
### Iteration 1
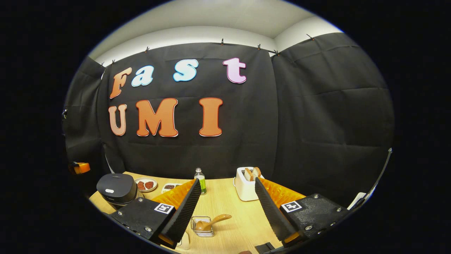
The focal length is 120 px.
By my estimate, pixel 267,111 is 88 cm from the camera.

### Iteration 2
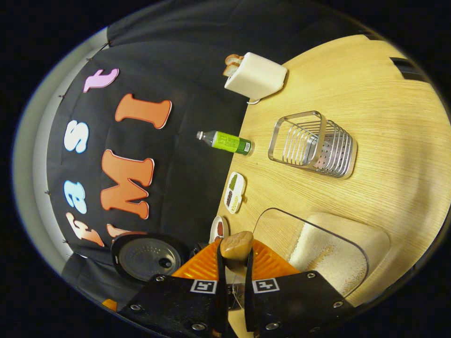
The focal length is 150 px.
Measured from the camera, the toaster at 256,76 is 35 cm away.

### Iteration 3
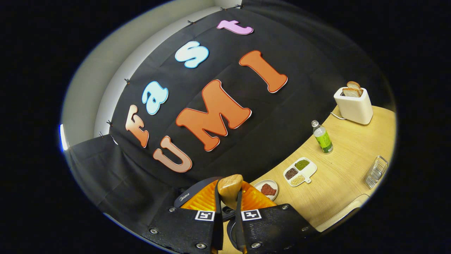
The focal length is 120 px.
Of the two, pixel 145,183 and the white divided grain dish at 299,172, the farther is pixel 145,183.
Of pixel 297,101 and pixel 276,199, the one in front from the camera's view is pixel 276,199.

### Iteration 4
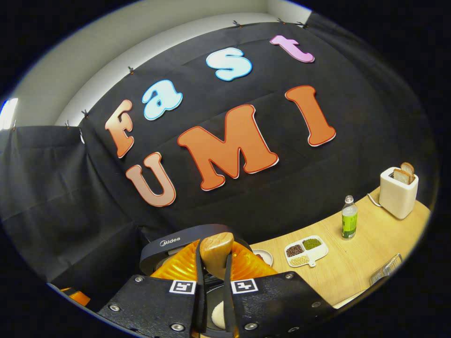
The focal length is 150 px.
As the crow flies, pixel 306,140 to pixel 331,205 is 40 cm.
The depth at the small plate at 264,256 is 52 cm.
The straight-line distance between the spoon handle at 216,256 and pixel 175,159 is 63 cm.
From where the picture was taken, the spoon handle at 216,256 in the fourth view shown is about 10 cm away.

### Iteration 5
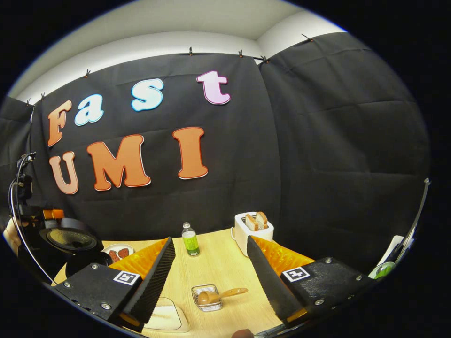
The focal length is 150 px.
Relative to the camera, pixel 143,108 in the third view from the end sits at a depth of 65 cm.
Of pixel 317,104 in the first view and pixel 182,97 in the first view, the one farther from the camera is pixel 182,97 in the first view.
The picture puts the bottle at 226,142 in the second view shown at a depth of 49 cm.
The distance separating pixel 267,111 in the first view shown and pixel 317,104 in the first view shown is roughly 42 cm.
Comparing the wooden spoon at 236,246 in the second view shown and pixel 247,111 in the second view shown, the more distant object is pixel 247,111 in the second view shown.
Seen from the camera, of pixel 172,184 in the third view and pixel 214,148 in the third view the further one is pixel 172,184 in the third view.
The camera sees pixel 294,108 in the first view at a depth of 74 cm.
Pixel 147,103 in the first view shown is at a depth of 69 cm.
